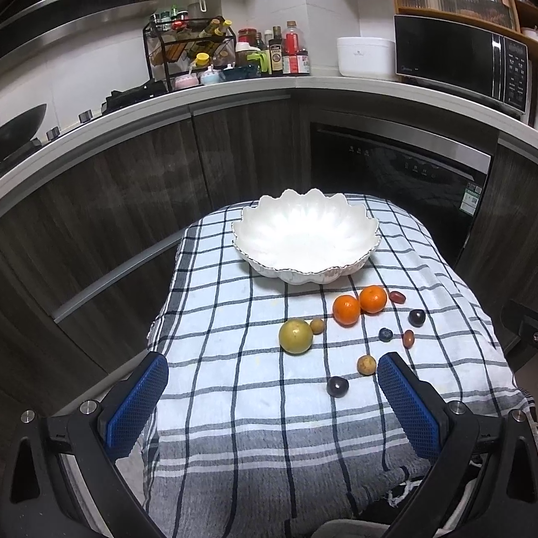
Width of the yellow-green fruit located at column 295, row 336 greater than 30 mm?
yes
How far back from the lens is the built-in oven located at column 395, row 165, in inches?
24.2 in
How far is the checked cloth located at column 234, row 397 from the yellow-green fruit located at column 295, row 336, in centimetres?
11.6 cm
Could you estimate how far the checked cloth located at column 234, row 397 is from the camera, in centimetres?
30.6 cm
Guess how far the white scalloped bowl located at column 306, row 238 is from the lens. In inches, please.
21.3 in
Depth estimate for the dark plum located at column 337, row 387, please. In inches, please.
11.5 in
